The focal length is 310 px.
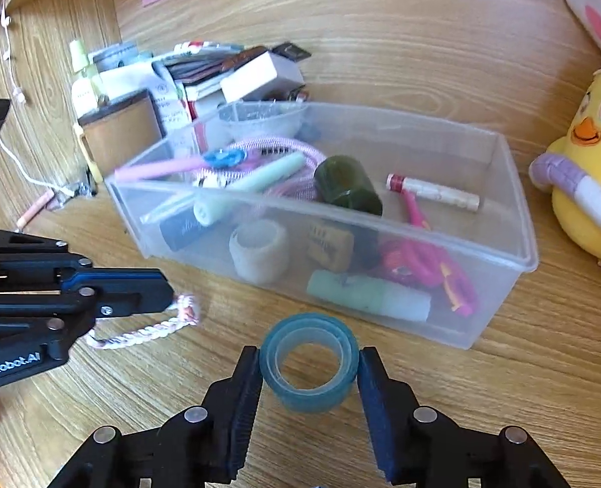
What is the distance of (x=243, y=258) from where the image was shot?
183 mm

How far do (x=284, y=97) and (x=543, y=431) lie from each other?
0.381 m

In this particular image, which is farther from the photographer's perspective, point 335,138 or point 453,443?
point 335,138

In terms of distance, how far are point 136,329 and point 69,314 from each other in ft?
0.289

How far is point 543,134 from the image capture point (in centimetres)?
25.1

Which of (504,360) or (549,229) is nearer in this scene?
(504,360)

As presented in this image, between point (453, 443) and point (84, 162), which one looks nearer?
point (453, 443)

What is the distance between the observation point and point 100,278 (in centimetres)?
12.7

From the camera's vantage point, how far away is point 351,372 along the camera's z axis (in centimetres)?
10.5

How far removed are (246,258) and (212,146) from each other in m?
0.151

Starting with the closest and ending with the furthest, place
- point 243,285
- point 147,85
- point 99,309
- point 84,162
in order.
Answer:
1. point 99,309
2. point 243,285
3. point 147,85
4. point 84,162

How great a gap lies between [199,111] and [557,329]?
40.1 cm

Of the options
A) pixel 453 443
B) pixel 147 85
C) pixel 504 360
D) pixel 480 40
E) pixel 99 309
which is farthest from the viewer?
pixel 147 85

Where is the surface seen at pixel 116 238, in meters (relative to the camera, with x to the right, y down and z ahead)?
(-0.181, -0.010, 0.267)

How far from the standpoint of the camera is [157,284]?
0.145 meters

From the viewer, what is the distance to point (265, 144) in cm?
26.0

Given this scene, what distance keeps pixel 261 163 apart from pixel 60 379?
0.218 meters

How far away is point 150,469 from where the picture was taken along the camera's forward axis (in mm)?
57

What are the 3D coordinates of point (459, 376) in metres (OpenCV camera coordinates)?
(0.084, 0.068, 0.137)

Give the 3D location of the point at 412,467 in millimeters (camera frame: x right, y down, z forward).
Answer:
(27, 54, 57)

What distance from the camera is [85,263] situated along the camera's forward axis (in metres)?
0.135

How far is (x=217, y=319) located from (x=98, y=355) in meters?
0.091

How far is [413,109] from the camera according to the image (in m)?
0.318
